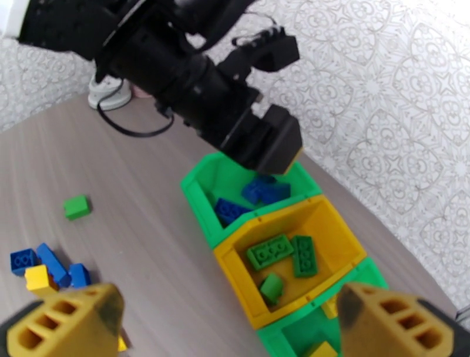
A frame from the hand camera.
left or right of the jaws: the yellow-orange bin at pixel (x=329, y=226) right
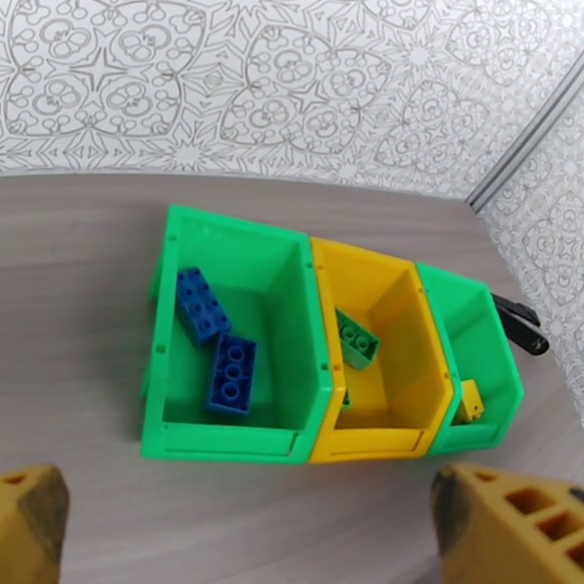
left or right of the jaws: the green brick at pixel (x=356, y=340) right
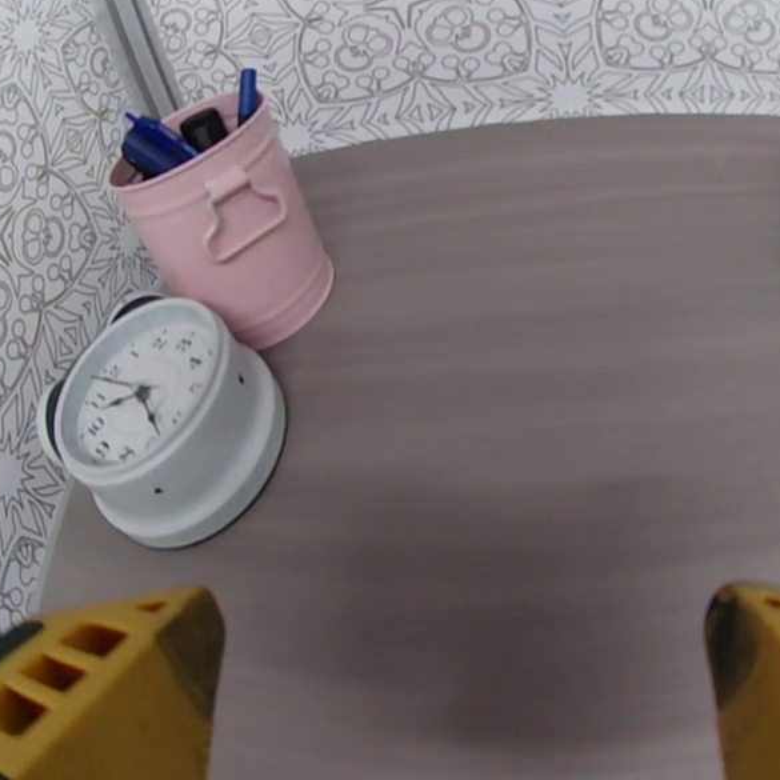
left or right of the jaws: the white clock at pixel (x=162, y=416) left
